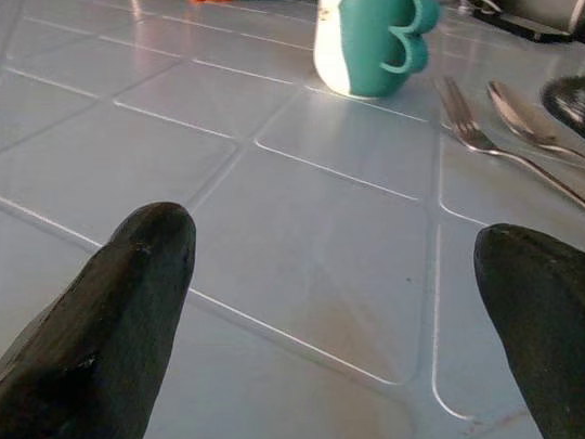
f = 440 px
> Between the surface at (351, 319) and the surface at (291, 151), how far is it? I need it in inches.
Roughly 5 in
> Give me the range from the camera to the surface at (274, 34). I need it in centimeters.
Roughly 46 cm
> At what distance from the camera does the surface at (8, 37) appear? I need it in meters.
Roughly 0.37 m
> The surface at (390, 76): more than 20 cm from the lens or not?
Yes
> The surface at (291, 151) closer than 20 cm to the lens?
No
